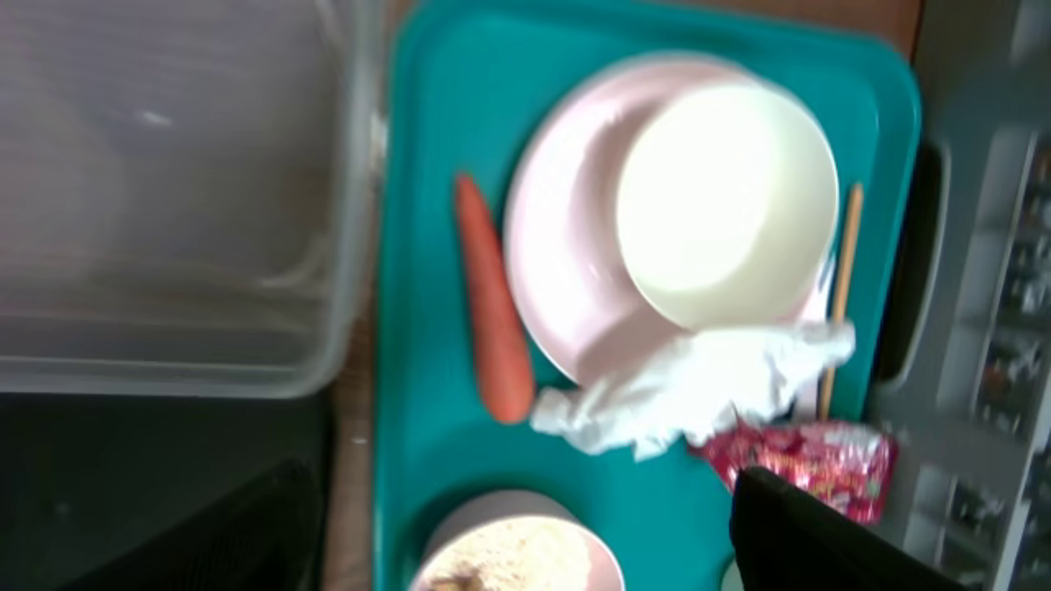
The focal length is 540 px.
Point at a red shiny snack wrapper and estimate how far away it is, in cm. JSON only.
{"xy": [833, 457], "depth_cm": 32.6}
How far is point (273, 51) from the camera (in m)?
0.24
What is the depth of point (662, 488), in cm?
33.8
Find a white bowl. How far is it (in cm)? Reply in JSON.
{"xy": [728, 187], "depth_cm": 29.9}
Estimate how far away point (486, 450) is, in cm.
30.7
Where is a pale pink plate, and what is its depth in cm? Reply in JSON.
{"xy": [596, 327], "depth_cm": 30.0}
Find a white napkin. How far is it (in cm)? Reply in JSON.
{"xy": [725, 375], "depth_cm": 26.2}
